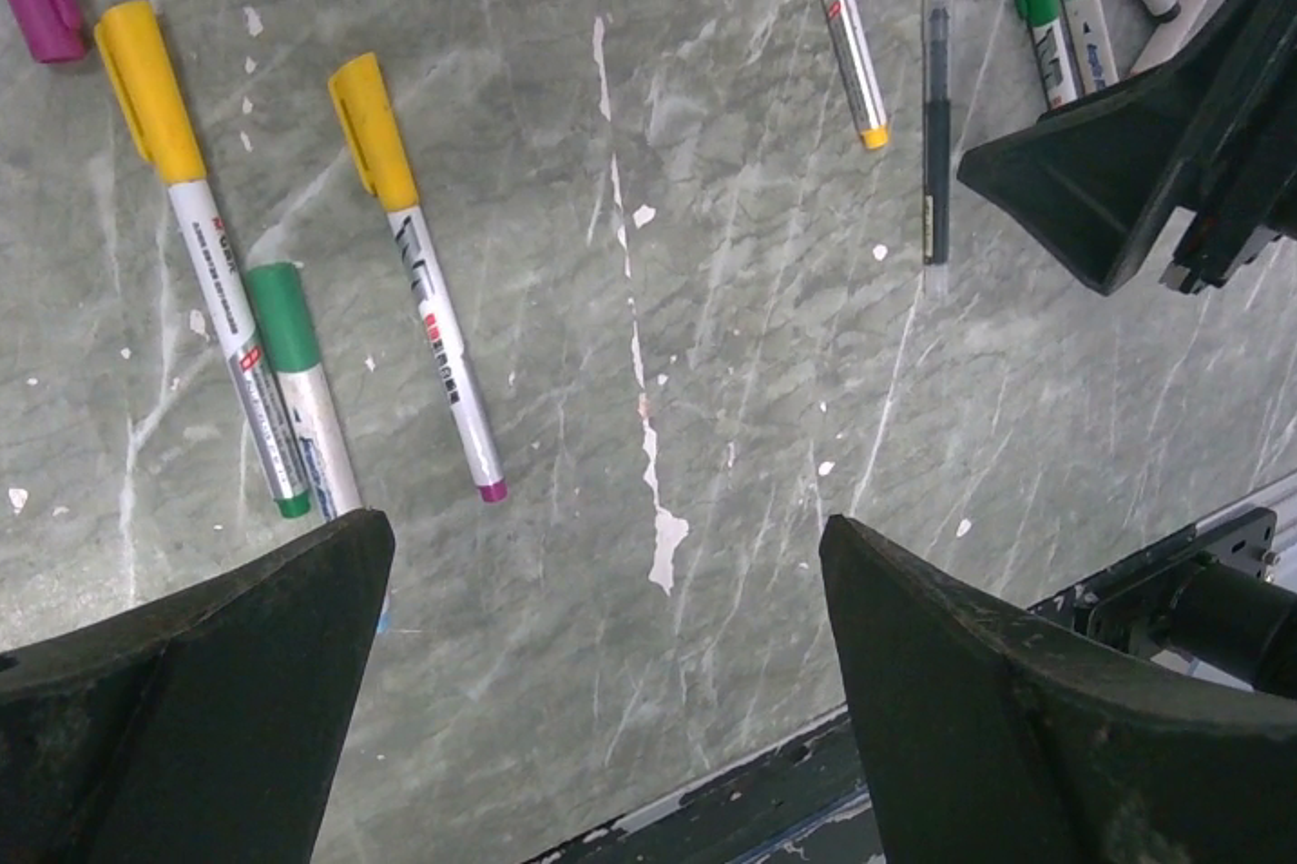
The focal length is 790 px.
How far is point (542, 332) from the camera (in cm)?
26.9
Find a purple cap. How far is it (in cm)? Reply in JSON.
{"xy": [53, 38], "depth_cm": 18.3}
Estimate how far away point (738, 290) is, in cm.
30.0
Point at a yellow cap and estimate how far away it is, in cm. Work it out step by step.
Pixel: (127, 35)
Edges: (119, 105), (176, 86)
Size in the image = sqrt((176 - 119)**2 + (105 - 86)**2) = 60 px
True size ~ 1.5 cm
Depth = focal length * true size / size in the image = 790 * 1.5 / 60 = 19.8 cm
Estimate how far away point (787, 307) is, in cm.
31.3
